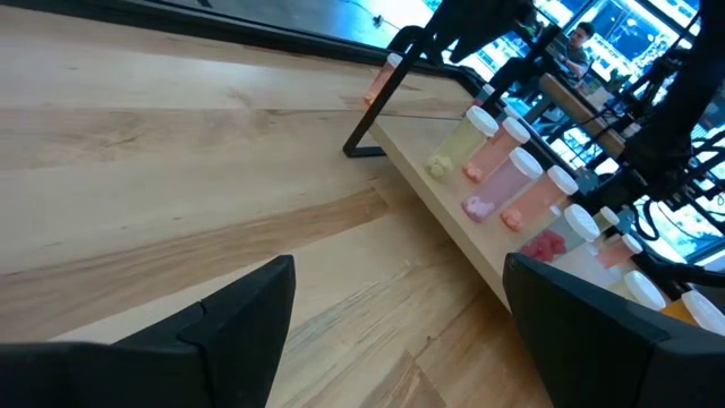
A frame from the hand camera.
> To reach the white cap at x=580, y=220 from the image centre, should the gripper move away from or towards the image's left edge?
Away from
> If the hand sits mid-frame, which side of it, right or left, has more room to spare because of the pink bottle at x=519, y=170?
Left
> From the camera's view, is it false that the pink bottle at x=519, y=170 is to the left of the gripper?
Yes
